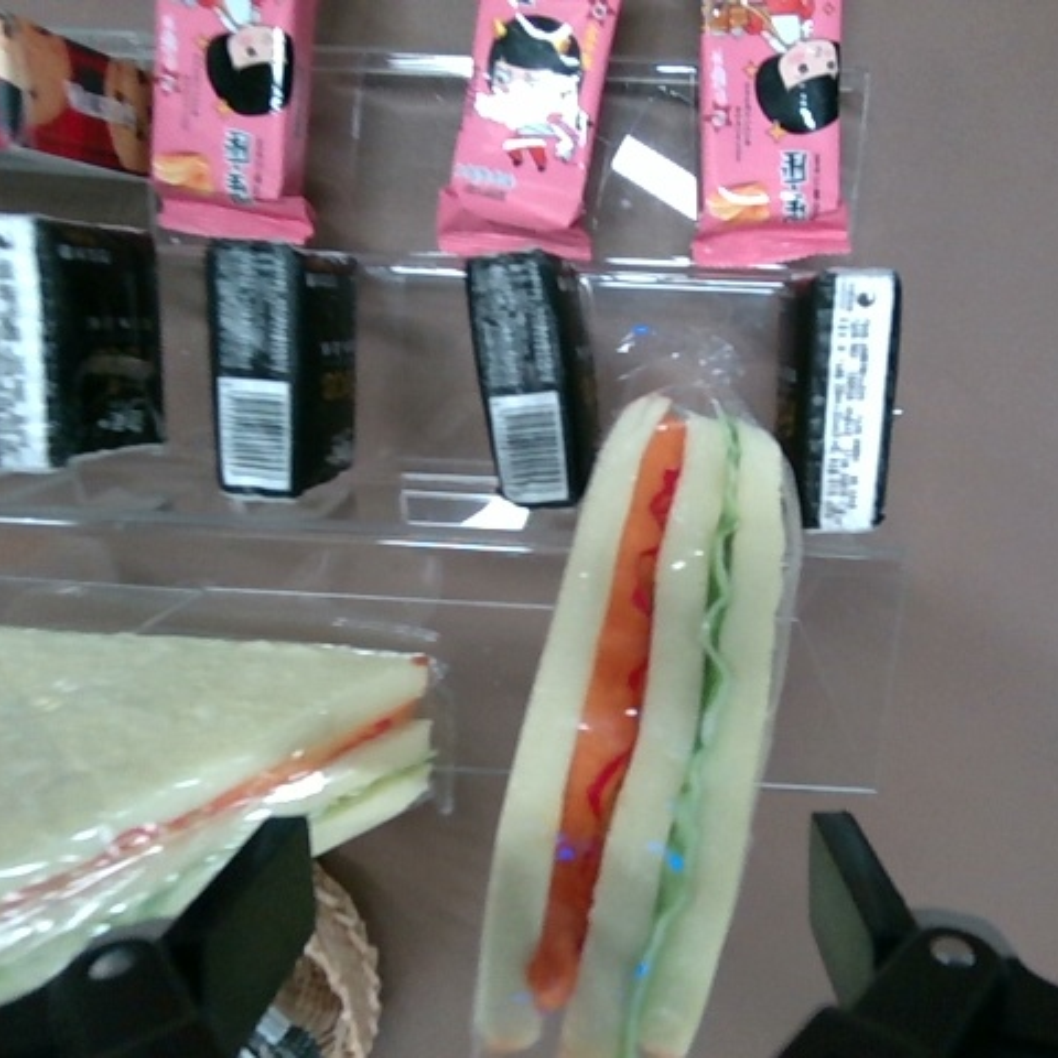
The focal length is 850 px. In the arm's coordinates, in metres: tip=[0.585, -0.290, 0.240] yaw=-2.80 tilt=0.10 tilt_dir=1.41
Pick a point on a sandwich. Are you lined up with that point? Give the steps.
Sandwich: at (644, 728)
Going straight down, the gripper lands at: (584, 748)
Offset right in the image ~ 0.013 m
Offset up in the image ~ 0.004 m
Image right, in the arm's axes = (cos(yaw), sin(yaw)) = (cos(-2.80), sin(-2.80)) = (-0.942, -0.335)
Image up, in the arm's axes = (-sin(yaw), cos(yaw)) = (0.335, -0.942)
Move = offset right * image right + offset up * image up = 0.013 * (-0.942, -0.335) + 0.004 * (0.335, -0.942) = (-0.011, -0.008) m
Goal = tip + move = (0.585, -0.290) + (-0.011, -0.008) = (0.574, -0.298) m
Distance to move = sqrt((-0.011)**2 + (-0.008)**2) = 0.014 m
Lined up (within 0.02 m)? 0.014 < 0.02, so yes
